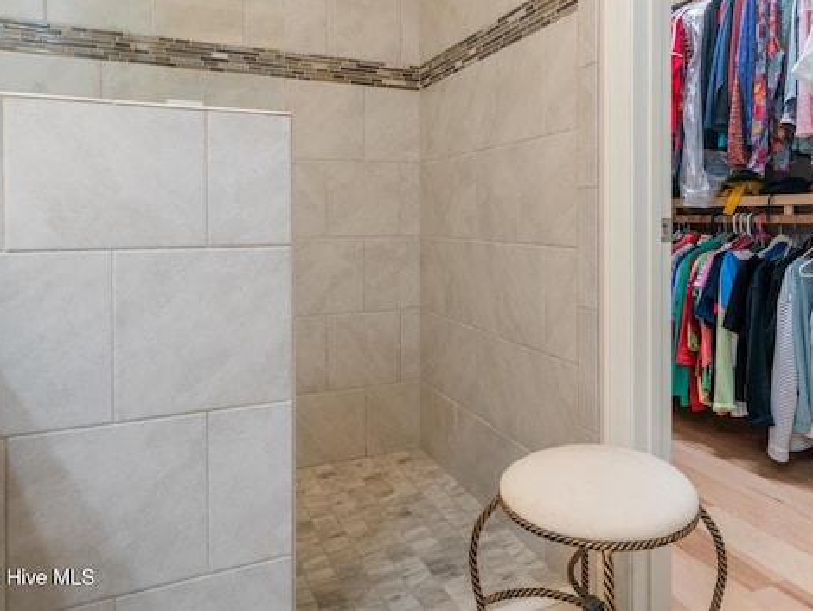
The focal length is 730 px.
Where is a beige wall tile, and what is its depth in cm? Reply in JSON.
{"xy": [102, 175], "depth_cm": 135.0}
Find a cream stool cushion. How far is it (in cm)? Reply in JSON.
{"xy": [599, 494], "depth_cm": 140.9}
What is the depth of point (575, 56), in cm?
191.5
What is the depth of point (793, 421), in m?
2.777
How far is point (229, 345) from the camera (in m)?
1.431
